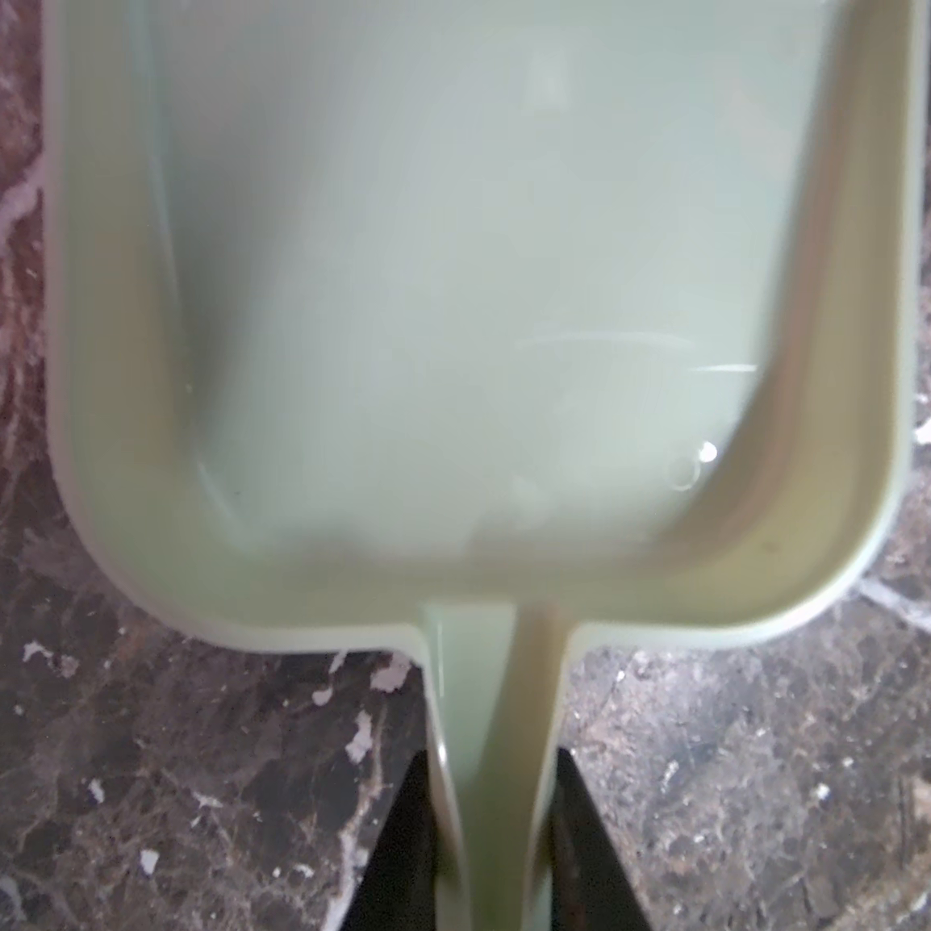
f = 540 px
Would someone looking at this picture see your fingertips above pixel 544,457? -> no
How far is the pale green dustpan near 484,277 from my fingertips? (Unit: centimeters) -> 8.2
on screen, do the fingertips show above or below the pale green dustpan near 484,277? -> below
